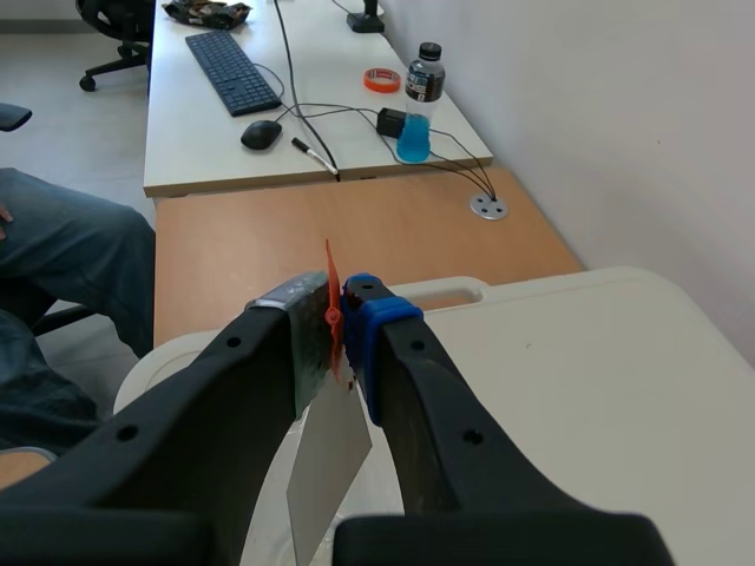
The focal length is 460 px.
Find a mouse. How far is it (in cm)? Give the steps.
Position in the image: (263, 132)
Edge pixels: (242, 135), (278, 135)
Apparent size = 278 - 242 = 36 px
Actual size: about 7.1 cm
Distance = focal length * actual size / apparent size = 460 * 7.1 / 36 = 90.7 cm
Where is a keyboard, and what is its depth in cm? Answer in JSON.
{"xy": [244, 93], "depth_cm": 101.9}
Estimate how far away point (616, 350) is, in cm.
42.2
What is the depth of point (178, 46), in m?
1.167
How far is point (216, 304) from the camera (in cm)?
67.4
